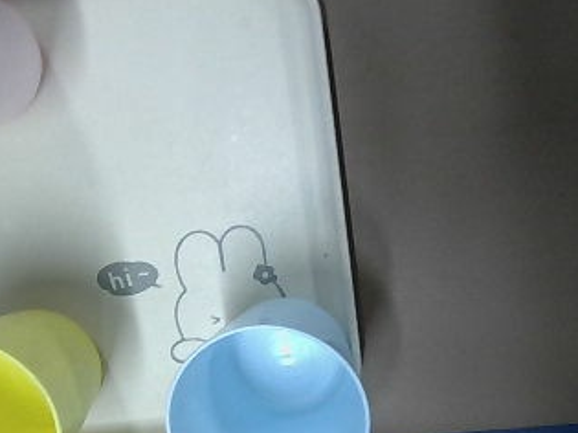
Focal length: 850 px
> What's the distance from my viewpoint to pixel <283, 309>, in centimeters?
35.9 cm.
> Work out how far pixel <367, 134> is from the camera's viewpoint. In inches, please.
14.9 in.
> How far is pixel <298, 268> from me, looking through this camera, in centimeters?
39.1 cm.
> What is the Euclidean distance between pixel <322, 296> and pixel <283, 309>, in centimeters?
3.6 cm.
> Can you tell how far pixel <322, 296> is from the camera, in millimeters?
390 mm.
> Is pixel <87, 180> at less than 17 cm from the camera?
No.
